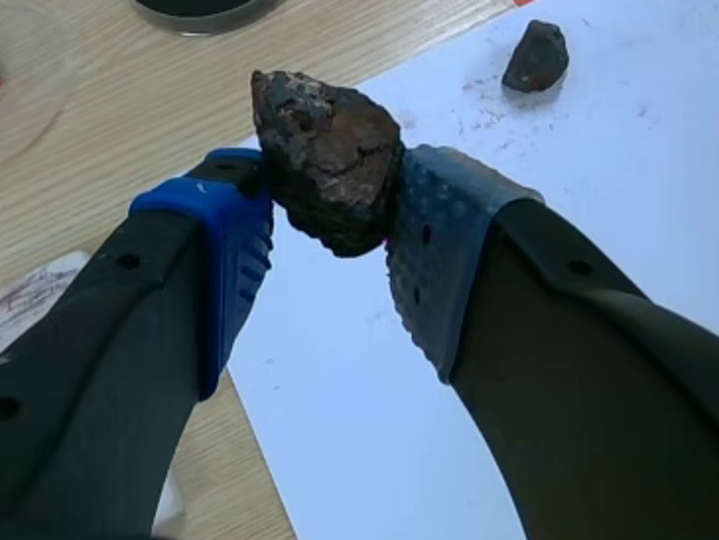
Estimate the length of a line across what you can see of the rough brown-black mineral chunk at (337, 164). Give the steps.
True span ≈ 2.4 cm
Edges: (266, 164), (398, 164)
Span in the image = 398 − 266 = 132 px
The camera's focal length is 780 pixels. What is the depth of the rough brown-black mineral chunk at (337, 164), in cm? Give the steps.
Distance = focal length × true span / span in the image = 780 × 2.4 / 132 = 14.2 cm
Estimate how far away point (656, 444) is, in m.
0.08
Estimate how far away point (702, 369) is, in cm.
8.1
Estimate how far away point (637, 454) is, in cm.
8.6
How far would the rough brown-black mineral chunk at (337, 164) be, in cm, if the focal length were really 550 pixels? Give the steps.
Distance = focal length × true span / span in the image = 550 × 2.4 / 132 = 10.0 cm
